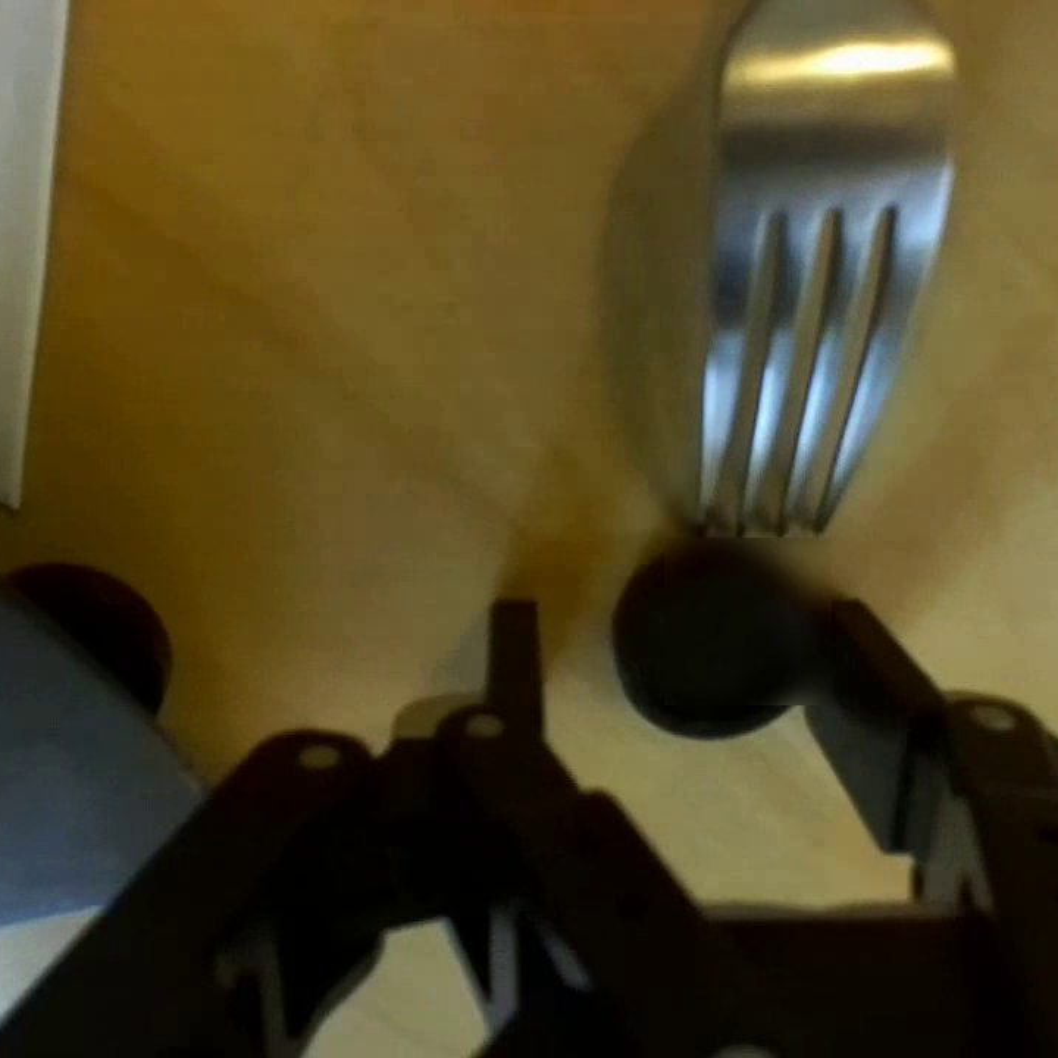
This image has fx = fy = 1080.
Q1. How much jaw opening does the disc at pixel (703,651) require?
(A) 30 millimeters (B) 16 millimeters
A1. A

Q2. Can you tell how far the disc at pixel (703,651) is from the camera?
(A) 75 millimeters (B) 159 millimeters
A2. B

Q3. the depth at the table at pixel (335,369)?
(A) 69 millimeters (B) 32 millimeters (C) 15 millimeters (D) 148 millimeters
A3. D

